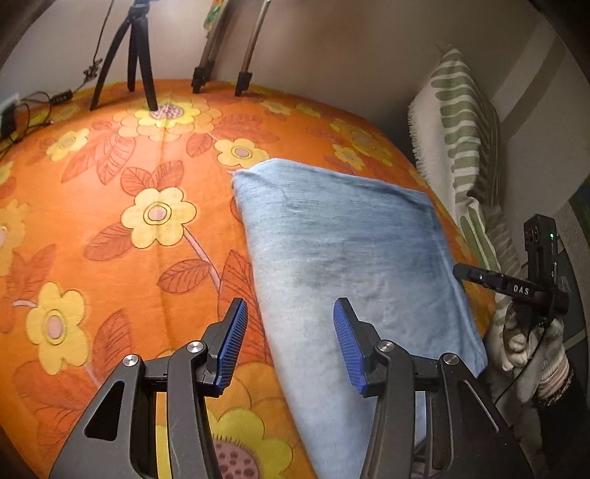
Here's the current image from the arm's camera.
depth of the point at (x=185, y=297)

About 0.142 metres.

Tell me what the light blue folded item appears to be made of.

It appears to be made of denim or a similar woven fabric.

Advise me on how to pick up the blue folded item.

Pinch an edge and lift gently.

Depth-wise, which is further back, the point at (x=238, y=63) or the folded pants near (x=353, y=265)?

The point at (x=238, y=63) is further.

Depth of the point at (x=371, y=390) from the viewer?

Approximately 0.060 metres.

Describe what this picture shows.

A robot gripper with blue-padded fingers is over a folded piece of light blue fabric on an orange floral cloth, with a gloved hand near another black device on the right and tripod-like legs at the back.

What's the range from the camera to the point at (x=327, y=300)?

Around 0.137 metres.

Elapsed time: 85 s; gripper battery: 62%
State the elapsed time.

The elapsed time is 85 s.

